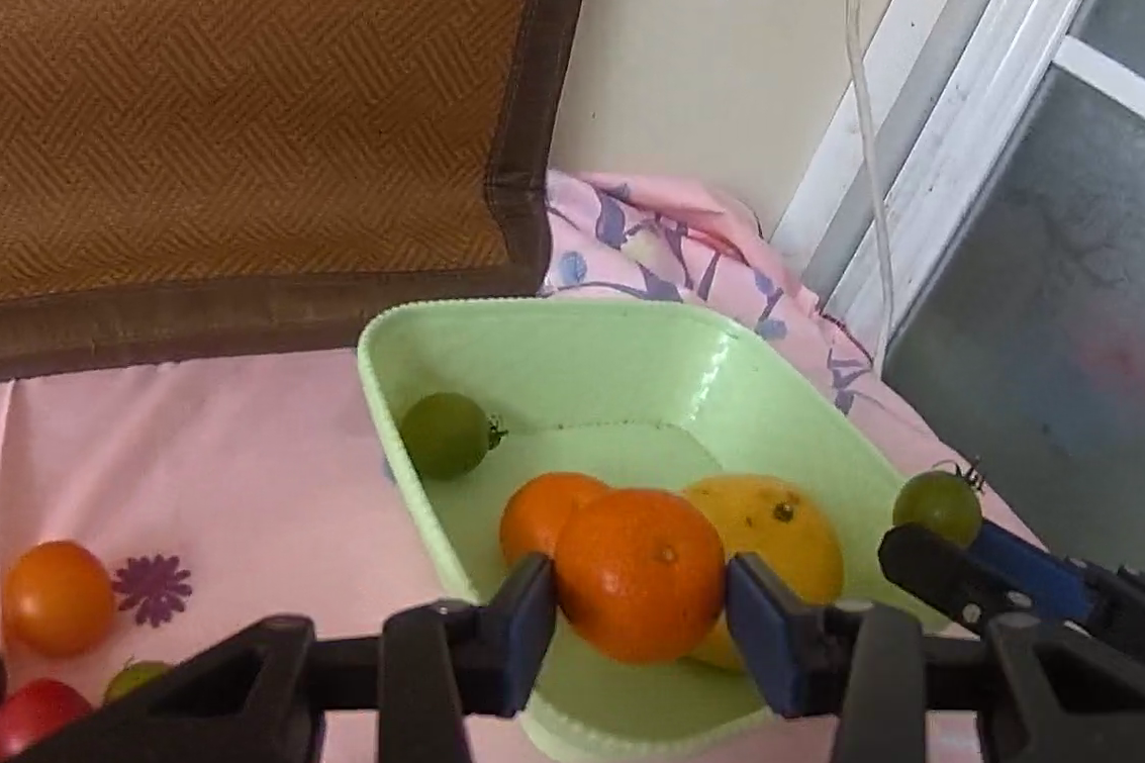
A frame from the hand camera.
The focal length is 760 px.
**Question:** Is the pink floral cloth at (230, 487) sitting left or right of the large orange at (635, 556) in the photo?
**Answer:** left

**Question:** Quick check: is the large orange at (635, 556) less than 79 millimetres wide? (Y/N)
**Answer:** Y

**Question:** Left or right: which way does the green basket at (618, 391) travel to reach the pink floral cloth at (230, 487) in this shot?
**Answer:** left

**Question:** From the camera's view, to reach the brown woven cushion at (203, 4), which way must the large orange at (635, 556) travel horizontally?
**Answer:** left

